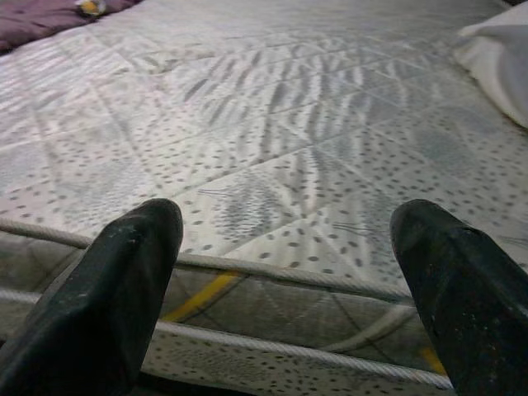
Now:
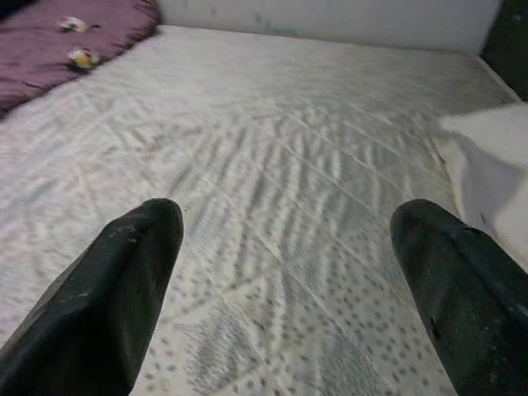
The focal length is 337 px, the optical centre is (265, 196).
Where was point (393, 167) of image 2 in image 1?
[418, 77]
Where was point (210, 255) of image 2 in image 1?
[233, 139]
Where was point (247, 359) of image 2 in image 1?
[281, 213]
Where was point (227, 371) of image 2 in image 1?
[259, 223]
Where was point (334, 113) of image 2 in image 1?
[351, 42]
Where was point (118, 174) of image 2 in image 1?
[131, 86]
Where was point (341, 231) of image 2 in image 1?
[370, 120]
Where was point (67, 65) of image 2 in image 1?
[73, 10]
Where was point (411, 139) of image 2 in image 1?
[434, 58]
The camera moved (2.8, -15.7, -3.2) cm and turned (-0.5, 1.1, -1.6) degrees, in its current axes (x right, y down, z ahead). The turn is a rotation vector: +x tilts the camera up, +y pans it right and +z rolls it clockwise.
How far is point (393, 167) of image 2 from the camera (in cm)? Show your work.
Same point in image 1: (418, 77)
Lens distortion: small
Corrected for the turn = (418, 77) rotated by (0.5, -1.1, 1.6) degrees = (414, 79)
Parallax in y = 79 - 167 = -88 px
Pixels from centre = 79 - 196 = -117 px
Depth = (focal length · move down - pixels from centre · move ahead) / parallax = (337 · (-15.7) - (-117) · (-3.2)) / (-88) = (-5290.9 - 374.4) / (-88) = -5665.3 / (-88) = 64.4 cm
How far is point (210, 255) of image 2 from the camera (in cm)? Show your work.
Same point in image 1: (233, 139)
Lens distortion: small
Corrected for the turn = (233, 139) rotated by (0.5, -1.1, 1.6) degrees = (228, 135)
Parallax in y = 135 - 255 = -120 px
Pixels from centre = 135 - 196 = -61 px
Depth = (focal length · move down - pixels from centre · move ahead) / parallax = (337 · (-15.7) - (-61) · (-3.2)) / (-120) = (-5290.9 - 195.2) / (-120) = -5486.1 / (-120) = 45.7 cm
